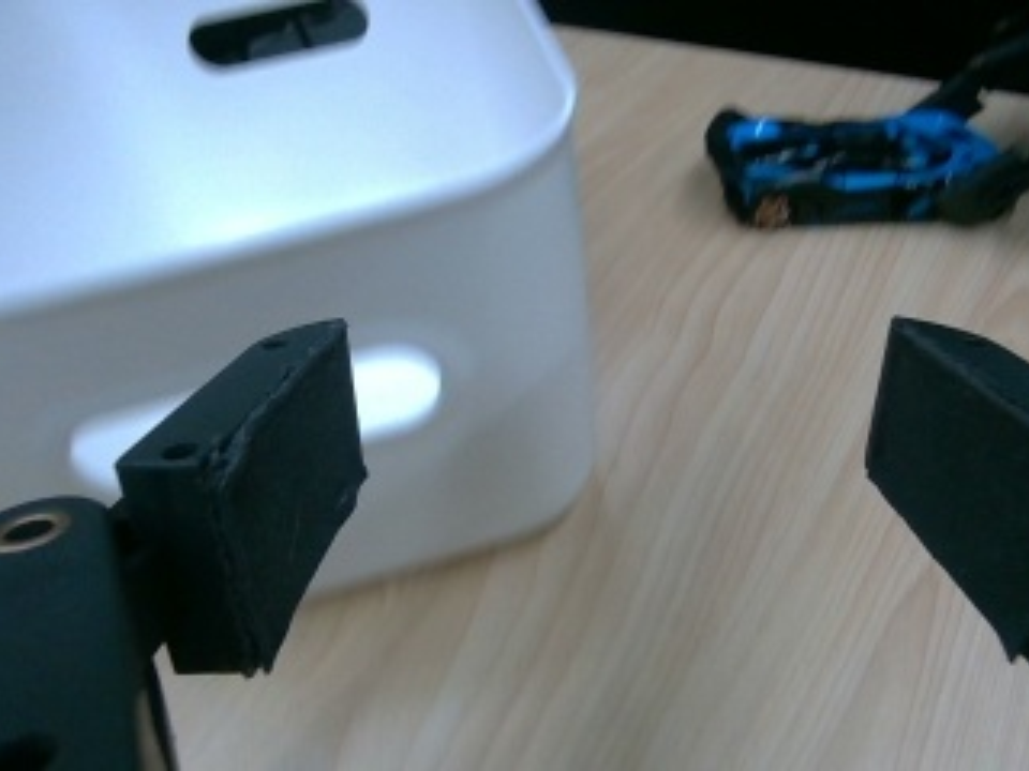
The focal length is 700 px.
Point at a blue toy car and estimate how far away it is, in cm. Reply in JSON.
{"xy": [853, 168], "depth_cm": 34.0}
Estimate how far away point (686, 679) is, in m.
0.205
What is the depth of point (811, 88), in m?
0.432
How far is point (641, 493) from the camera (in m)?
0.249
